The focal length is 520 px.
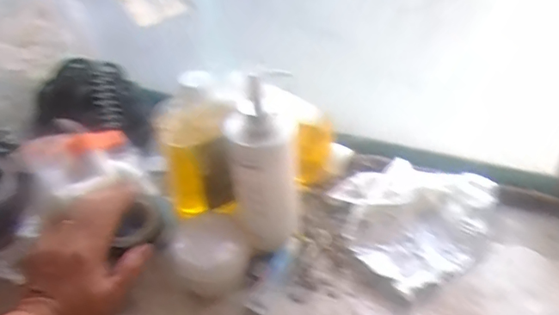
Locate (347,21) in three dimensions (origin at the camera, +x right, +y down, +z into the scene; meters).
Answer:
(0.065, -0.129, 0.497)

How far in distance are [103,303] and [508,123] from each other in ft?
1.339

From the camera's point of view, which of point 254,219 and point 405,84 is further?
point 405,84

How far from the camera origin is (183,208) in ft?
1.686

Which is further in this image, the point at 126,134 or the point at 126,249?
the point at 126,134

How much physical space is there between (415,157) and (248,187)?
0.206 metres

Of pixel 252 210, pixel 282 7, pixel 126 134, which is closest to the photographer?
pixel 252 210

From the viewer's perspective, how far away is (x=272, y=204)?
1.540 ft

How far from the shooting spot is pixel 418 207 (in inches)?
19.01

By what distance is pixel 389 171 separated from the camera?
19.30 inches

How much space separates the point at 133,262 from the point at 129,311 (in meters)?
0.044

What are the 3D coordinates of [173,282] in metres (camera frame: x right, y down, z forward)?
(-0.097, 0.114, 0.477)

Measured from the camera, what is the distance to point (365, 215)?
0.472 meters

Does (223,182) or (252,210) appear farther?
(223,182)

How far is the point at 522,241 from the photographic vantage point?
49.3 cm

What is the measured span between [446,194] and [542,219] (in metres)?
0.095

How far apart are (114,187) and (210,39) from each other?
0.190m

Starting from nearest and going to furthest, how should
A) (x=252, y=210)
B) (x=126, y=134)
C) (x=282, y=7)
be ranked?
(x=252, y=210) → (x=282, y=7) → (x=126, y=134)

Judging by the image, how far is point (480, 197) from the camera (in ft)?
1.658

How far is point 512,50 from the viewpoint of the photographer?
1.528 ft

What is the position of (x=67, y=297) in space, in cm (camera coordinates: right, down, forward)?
(-17.4, 11.5, 42.9)

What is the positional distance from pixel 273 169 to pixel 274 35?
15.0 centimetres

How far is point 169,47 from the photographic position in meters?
0.589
